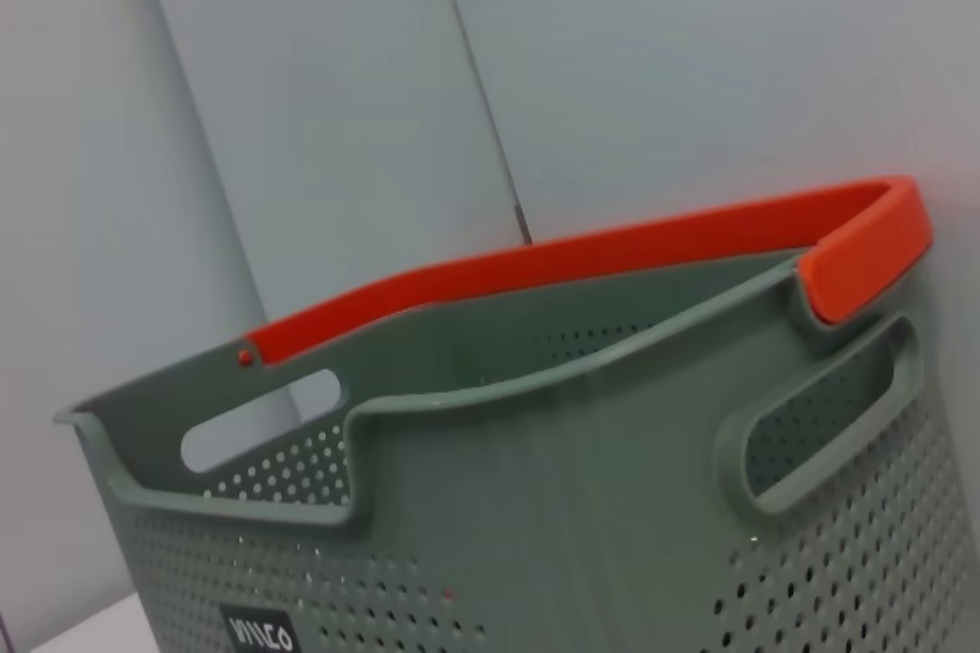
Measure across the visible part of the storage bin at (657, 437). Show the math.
Physical span: about 35.9 cm
Opposite edges: (115, 529), (942, 413)
Apparent span = sqrt((942 - 115)^2 + (529 - 413)^2) = 835 px
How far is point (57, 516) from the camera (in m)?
0.854
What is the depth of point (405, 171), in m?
0.684
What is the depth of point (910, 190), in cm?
40.1
